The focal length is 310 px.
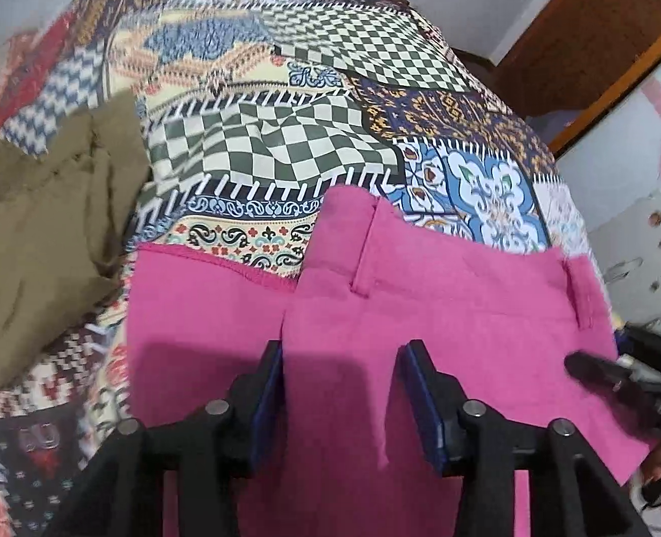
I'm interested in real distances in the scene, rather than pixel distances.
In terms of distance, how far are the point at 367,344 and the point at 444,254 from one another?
2.52 inches

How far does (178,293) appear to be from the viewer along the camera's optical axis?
0.113 m

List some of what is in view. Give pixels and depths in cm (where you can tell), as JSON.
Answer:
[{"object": "patchwork quilt", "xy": [305, 133], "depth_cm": 19.8}, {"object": "wooden door", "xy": [598, 21]}, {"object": "white sewing machine", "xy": [649, 249]}, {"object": "pink pants", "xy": [446, 309], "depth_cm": 12.9}]

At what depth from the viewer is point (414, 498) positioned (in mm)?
83

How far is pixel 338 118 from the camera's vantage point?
0.224m

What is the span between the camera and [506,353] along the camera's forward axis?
0.417 feet

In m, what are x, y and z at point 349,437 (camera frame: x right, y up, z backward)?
(0.006, -0.057, -0.093)

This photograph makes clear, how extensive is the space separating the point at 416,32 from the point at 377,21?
8.3 cm

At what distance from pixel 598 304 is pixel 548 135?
1622 mm

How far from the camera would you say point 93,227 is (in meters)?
0.109

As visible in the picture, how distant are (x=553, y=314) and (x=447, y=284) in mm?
80

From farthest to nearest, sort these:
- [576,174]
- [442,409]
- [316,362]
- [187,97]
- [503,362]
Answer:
[576,174] > [187,97] > [503,362] > [316,362] > [442,409]

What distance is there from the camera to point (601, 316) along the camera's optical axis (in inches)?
5.72

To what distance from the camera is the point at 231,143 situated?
0.167 metres

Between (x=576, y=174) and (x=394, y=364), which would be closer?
(x=394, y=364)

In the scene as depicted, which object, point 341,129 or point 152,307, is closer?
point 152,307

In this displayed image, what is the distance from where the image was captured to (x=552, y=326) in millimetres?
143

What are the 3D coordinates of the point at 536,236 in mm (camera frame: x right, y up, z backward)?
(208, 33, -263)
